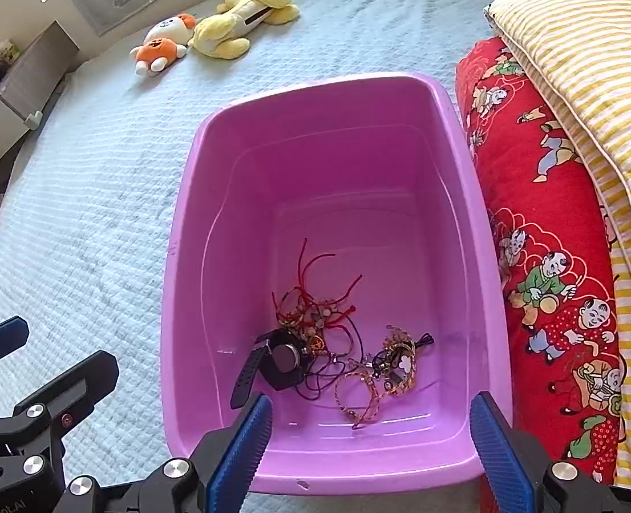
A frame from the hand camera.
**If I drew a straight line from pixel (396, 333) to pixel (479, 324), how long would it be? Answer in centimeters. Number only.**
17.8

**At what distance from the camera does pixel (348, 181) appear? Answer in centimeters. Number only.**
45.7

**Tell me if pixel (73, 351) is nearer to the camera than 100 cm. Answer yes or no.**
yes

